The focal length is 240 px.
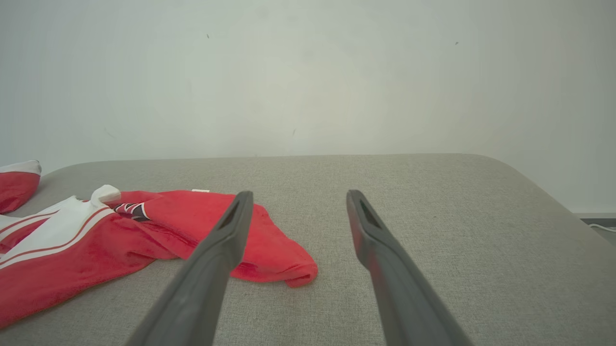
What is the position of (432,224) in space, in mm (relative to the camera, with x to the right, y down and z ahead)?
(155, 65, 291)

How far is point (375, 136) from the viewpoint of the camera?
0.608 meters

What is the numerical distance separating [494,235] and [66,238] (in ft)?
1.660

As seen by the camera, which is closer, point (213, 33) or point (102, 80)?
point (213, 33)

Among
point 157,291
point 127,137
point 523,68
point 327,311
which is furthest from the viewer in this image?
point 127,137

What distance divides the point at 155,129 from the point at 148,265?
1.712ft

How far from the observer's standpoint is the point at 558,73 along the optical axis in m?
0.496

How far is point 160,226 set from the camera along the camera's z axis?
24.1 centimetres

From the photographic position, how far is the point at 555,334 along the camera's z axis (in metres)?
0.180

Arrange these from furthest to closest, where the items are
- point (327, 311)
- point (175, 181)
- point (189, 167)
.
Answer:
point (189, 167) > point (175, 181) > point (327, 311)

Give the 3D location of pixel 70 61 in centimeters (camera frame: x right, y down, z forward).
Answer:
(-62.3, -29.1, 58.1)

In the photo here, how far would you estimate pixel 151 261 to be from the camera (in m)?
0.258

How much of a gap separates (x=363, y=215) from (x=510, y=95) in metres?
0.656

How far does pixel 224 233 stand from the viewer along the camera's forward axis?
82 millimetres

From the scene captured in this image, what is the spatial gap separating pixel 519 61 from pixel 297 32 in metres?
0.489

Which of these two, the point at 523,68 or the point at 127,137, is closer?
the point at 523,68

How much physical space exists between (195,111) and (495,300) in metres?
0.683

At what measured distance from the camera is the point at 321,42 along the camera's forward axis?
1.695 ft

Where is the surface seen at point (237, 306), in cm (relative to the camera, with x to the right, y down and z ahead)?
(-6.6, 12.5, 21.8)

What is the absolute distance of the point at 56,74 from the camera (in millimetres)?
599

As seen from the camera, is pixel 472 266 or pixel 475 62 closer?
pixel 472 266

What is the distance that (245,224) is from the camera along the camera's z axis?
0.306 feet

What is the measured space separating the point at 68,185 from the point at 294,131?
482mm
